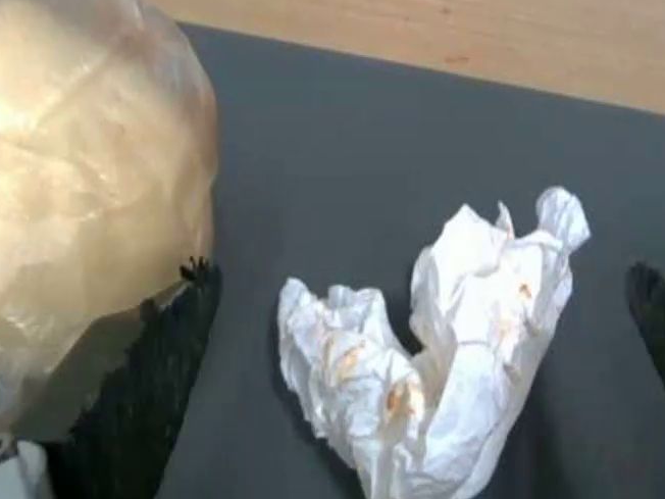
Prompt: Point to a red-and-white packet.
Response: not in this picture

Prompt: Find the depth of the crumpled white tissue seen at (435, 363).
Response: 9.9 cm

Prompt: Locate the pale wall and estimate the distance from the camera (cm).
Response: not in view

